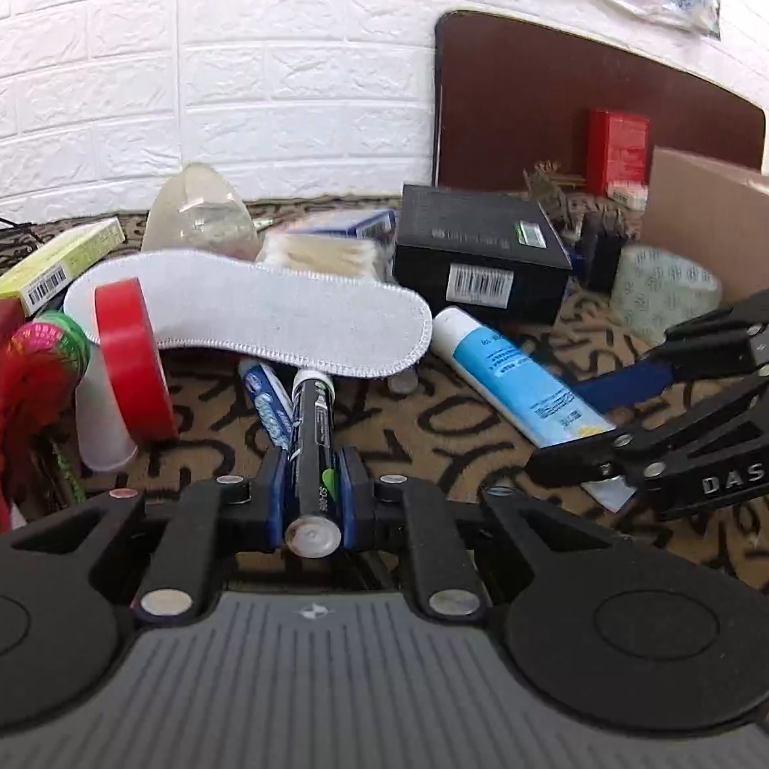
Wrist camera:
**Question:** After mirroring the image top-to-bottom, is the red tape roll on the left or right side?
**Answer:** Left.

**Question:** Pushing it toward the image centre, which direction does the red tape roll go: right or left?
**Answer:** Right.

